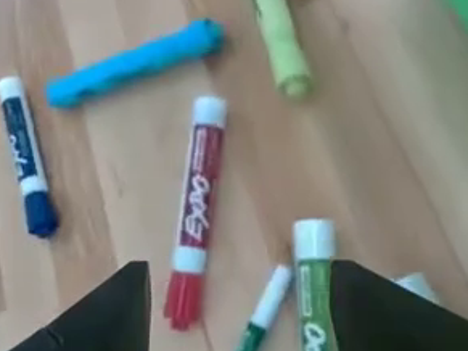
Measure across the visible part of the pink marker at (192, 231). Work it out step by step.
Real size ≈ 12.1 cm
Opposite edges: (180, 329), (210, 96)
Apparent size = sqrt((210 - 180)^2 + (329 - 96)^2) = 235 px
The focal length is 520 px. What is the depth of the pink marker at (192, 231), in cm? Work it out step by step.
Depth = focal length * real size / apparent size = 520 * 12.1 / 235 = 26.8 cm
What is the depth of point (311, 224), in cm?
23.5
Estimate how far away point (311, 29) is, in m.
0.275
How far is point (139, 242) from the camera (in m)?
0.295
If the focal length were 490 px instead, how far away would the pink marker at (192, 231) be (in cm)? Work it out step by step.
Depth = focal length * real size / apparent size = 490 * 12.1 / 235 = 25.2 cm
